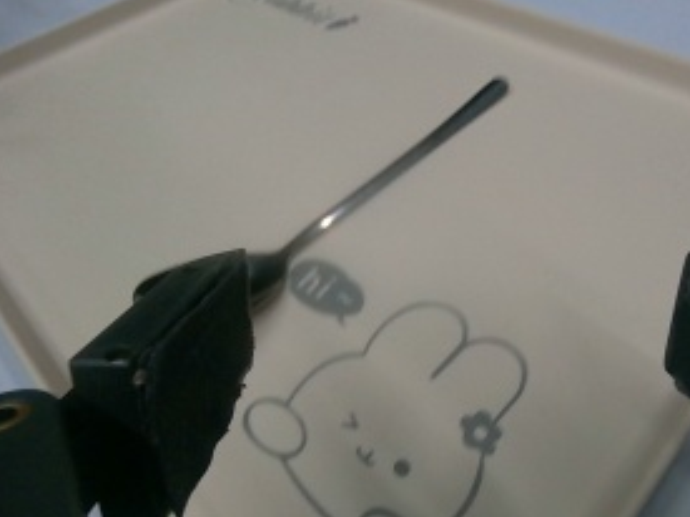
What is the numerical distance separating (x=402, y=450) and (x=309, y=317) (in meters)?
0.055

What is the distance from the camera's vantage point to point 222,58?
0.309 metres

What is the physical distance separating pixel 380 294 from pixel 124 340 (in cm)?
12.1

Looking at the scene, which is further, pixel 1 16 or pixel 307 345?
pixel 1 16

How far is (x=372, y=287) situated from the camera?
187 mm

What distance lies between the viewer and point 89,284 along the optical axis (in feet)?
0.692

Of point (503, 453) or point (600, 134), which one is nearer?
point (503, 453)

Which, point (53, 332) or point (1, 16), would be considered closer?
point (53, 332)

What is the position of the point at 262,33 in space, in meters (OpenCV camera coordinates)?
(-0.047, -0.130, 0.321)

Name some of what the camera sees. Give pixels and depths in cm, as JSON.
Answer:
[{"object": "spoon", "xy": [400, 166], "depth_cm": 22.5}, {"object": "printed rabbit", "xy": [402, 440], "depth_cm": 15.0}]

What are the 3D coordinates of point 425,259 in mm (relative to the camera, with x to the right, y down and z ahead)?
(29, 0, 190)

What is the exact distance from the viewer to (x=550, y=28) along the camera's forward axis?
0.262 metres

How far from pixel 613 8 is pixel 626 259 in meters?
0.187

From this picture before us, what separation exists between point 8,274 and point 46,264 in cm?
1.4

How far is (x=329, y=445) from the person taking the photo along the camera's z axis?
15.3 centimetres

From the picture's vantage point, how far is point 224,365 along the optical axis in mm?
85

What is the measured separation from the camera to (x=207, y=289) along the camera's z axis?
8.4 centimetres

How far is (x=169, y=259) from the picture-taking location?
212 millimetres
